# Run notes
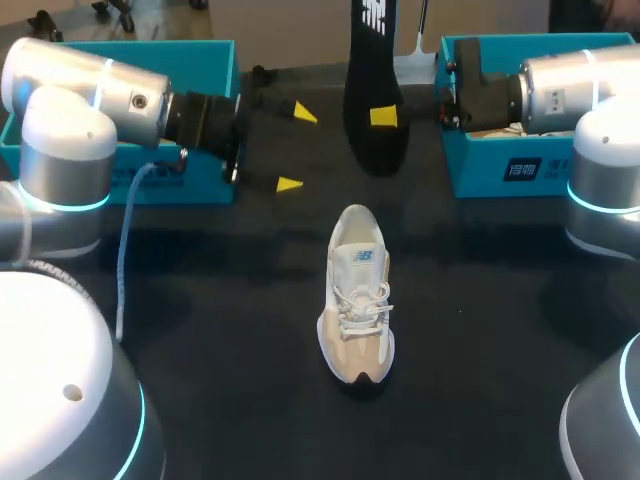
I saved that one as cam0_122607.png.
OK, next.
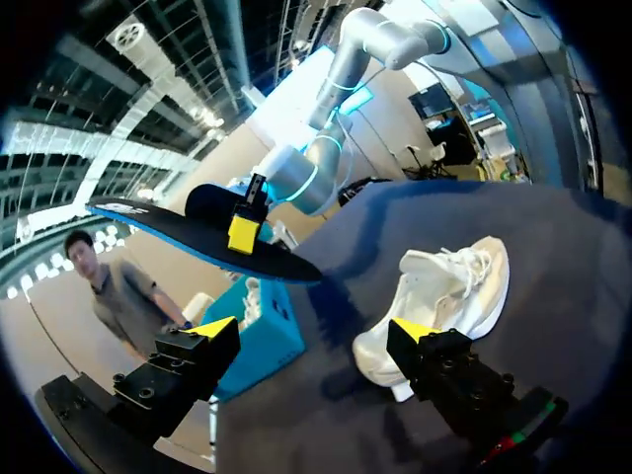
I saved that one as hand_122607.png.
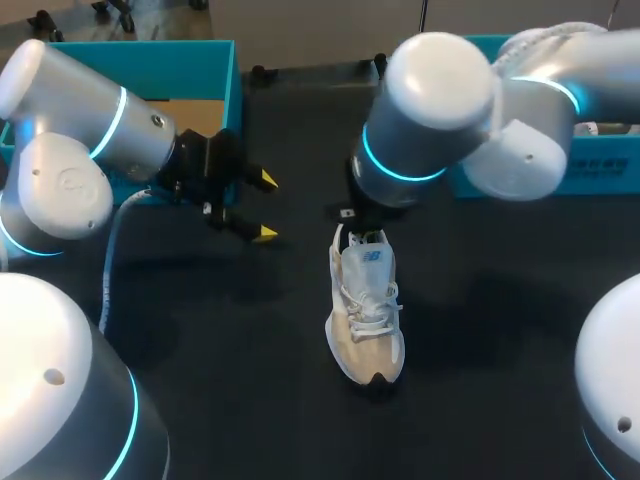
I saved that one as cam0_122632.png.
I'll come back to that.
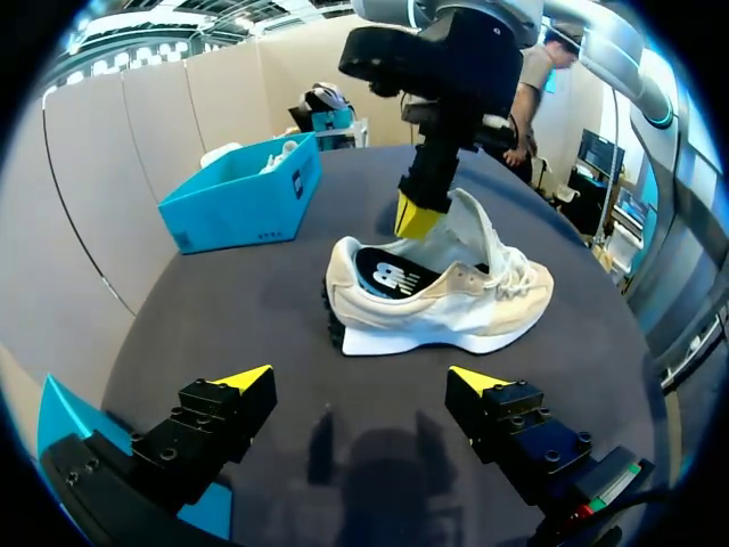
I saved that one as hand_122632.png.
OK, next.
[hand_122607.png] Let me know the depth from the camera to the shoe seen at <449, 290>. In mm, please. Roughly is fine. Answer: 204mm.
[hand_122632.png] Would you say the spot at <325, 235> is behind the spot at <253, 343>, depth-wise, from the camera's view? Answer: Yes.
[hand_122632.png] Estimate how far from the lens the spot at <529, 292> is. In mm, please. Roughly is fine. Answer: 225mm.
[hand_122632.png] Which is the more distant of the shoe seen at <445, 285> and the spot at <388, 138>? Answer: The spot at <388, 138>.
